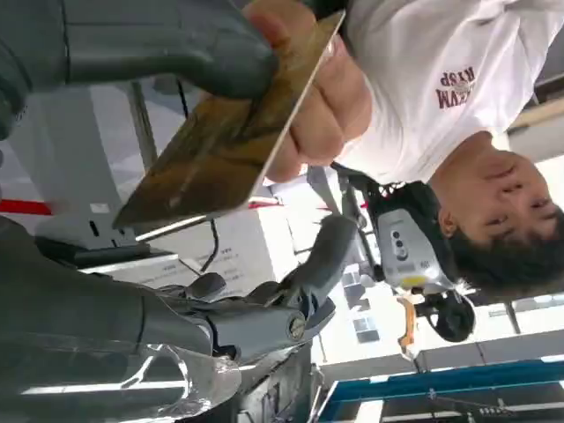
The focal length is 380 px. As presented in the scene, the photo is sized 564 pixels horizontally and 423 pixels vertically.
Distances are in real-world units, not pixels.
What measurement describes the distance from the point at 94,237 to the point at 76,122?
0.371m

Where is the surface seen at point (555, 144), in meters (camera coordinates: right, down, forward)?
(1.733, -0.428, 2.530)

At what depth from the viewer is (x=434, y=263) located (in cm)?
168.3

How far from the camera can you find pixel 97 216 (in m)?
1.059

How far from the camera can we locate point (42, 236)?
3.341ft

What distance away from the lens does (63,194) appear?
0.997 meters

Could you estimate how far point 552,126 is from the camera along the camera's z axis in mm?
2528

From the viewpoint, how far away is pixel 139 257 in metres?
1.116

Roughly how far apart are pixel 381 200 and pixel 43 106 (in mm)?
1491

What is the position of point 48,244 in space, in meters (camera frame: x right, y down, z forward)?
(-0.631, 0.089, 0.981)

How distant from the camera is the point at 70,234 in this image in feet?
3.246

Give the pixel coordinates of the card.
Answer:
(234, 132)

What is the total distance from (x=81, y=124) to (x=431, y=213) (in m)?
1.458

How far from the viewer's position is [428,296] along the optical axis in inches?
71.60
